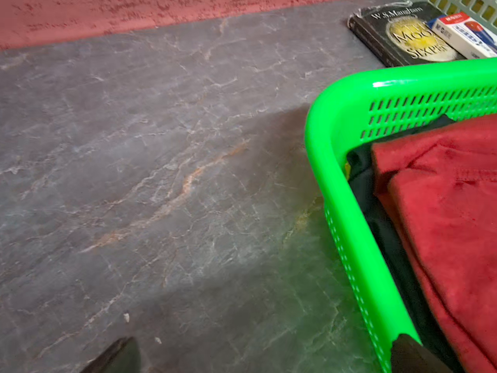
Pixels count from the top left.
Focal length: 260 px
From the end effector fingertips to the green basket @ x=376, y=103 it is 18 cm.
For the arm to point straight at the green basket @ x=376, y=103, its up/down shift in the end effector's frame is 6 cm up.
